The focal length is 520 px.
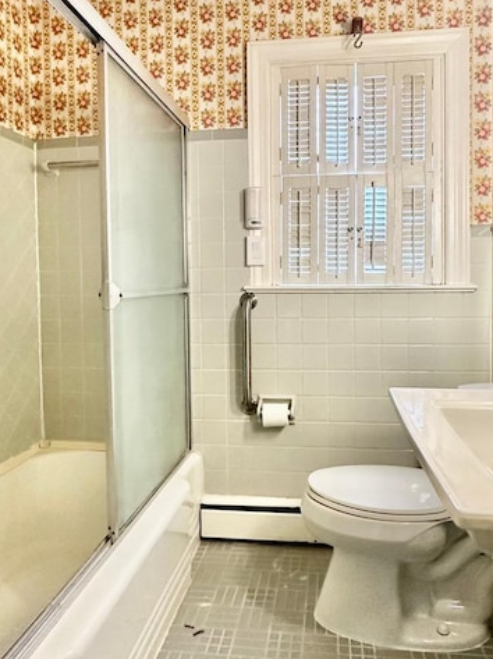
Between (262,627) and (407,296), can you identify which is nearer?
(262,627)

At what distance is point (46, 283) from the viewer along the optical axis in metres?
2.34

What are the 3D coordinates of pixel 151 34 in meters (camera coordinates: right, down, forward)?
(-0.43, -1.33, 2.29)

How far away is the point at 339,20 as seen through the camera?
214 centimetres

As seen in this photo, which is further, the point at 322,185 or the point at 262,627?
the point at 322,185

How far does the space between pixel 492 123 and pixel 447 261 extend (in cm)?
61

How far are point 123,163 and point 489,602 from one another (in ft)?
5.98

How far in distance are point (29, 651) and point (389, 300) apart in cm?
169

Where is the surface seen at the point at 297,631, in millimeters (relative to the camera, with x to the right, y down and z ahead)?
(167, 953, 1729)

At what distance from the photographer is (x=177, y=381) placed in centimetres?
224

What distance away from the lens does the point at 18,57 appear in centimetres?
226

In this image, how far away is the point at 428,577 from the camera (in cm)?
167

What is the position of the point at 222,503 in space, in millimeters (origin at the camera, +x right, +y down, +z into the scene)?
(-101, 754, 2366)

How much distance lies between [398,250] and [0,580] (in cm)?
190

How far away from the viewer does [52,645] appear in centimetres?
115

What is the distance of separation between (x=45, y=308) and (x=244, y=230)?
0.94m

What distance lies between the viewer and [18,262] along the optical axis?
2.21 meters

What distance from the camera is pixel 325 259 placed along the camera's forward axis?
7.42ft

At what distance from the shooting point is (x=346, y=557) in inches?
68.8

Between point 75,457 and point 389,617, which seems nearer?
point 389,617

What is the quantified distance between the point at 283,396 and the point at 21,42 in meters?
1.93
